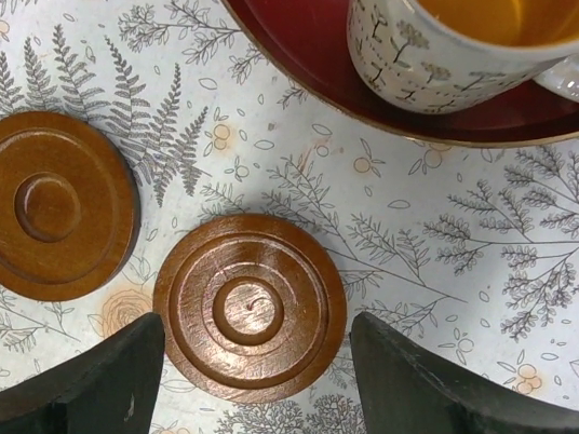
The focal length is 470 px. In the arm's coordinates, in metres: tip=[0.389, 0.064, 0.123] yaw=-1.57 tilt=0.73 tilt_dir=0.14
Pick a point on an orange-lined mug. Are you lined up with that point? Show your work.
Orange-lined mug: pixel (445, 53)
Going straight down, the gripper lands at: (284, 267)
Error right in the picture: about 0.056 m
Error up in the picture: about 0.082 m
Picture right, in the arm's axes = (cos(yaw), sin(yaw)) = (cos(-1.57), sin(-1.57)) = (0.001, -1.000)
Picture up, in the arm's axes = (-sin(yaw), cos(yaw)) = (1.000, 0.001)
Move = error right * picture right + error up * picture up = 0.056 * (0.001, -1.000) + 0.082 * (1.000, 0.001) = (0.082, -0.056) m
Goal = tip + move = (0.389, 0.064) + (0.082, -0.056) = (0.471, 0.008) m
Distance to move = sqrt(0.082^2 + (-0.056)^2) = 0.099 m
Lined up (within 0.02 m)? 0.099 >= 0.02, so no
